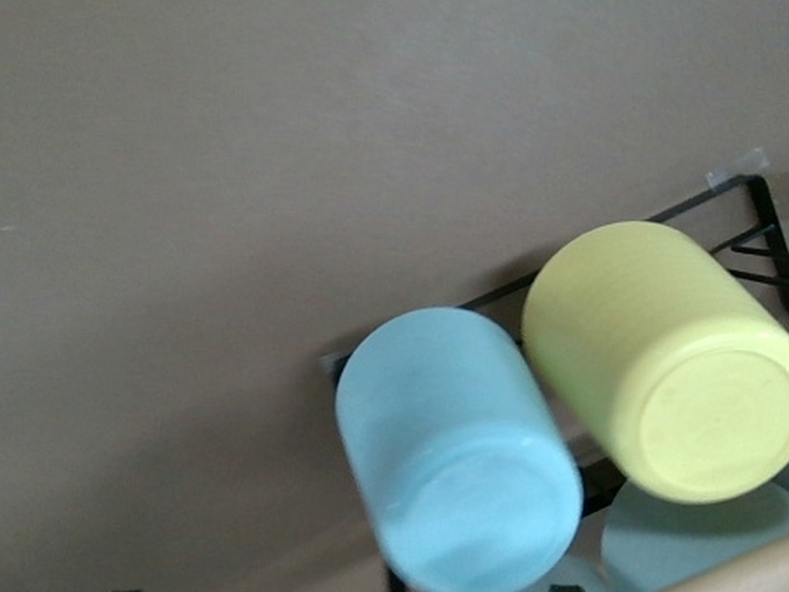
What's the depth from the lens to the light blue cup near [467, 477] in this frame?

18.6 cm

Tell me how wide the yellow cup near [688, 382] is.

6.1 cm

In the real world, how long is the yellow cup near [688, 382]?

9.7 cm

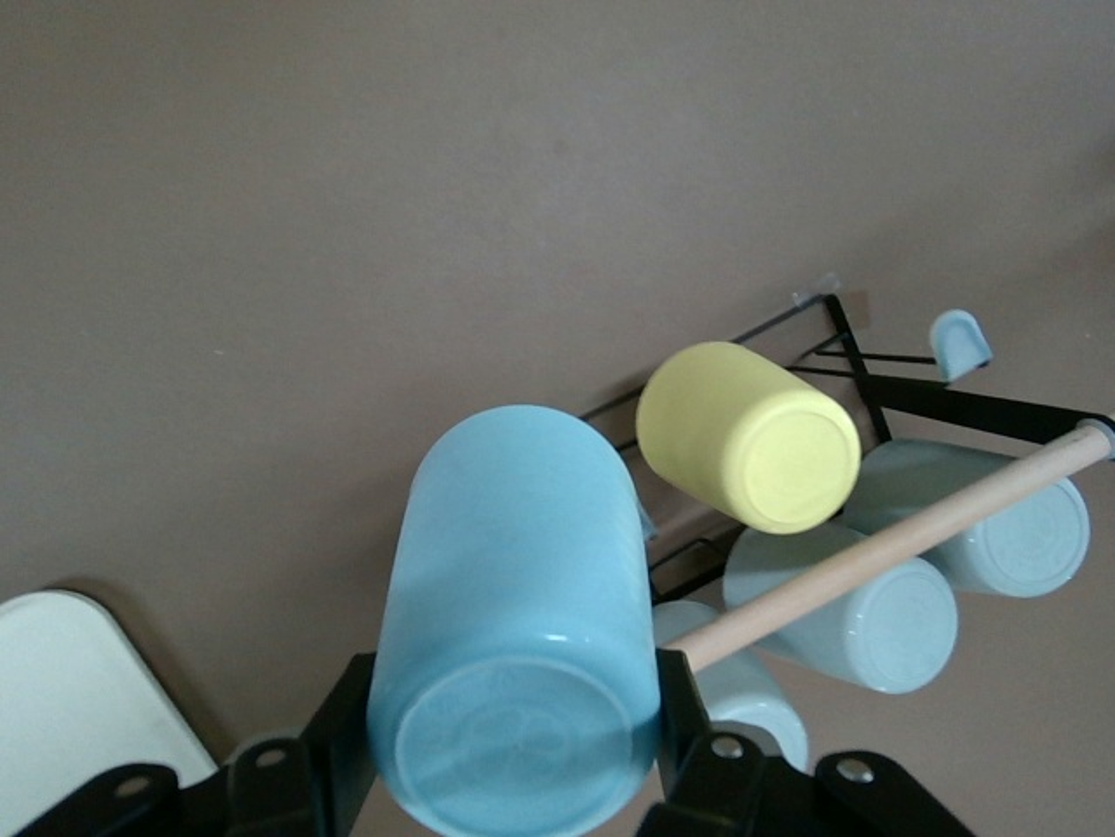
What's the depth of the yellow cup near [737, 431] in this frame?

25.3 cm

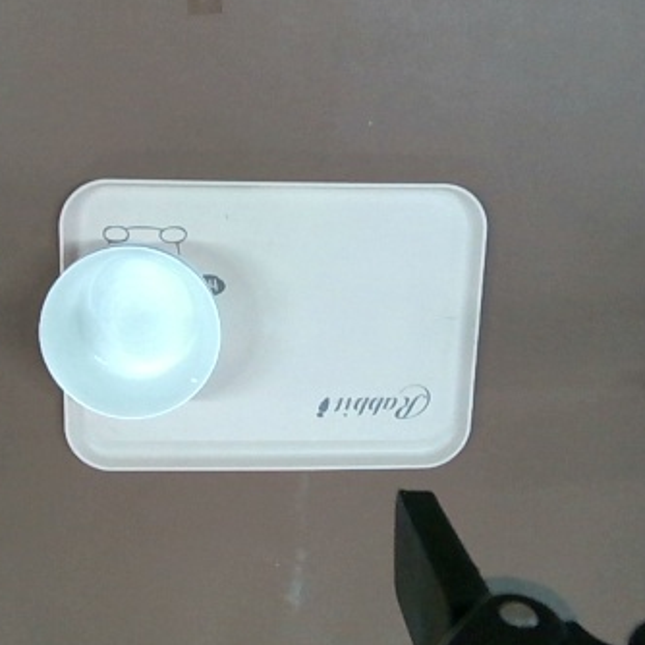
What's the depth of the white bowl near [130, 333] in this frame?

53.6 cm

